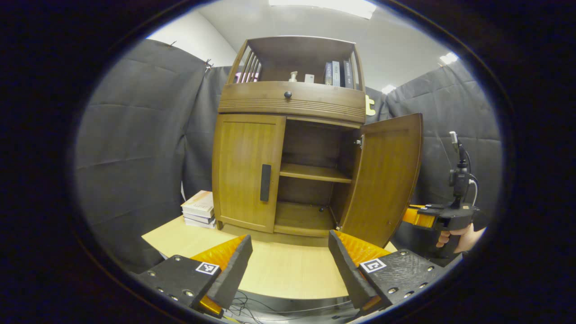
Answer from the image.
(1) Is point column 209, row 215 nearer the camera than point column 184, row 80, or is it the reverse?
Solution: Point column 209, row 215
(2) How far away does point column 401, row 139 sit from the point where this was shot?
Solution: 26.9 cm
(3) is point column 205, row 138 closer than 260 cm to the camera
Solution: Yep
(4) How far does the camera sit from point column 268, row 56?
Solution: 70.0 cm
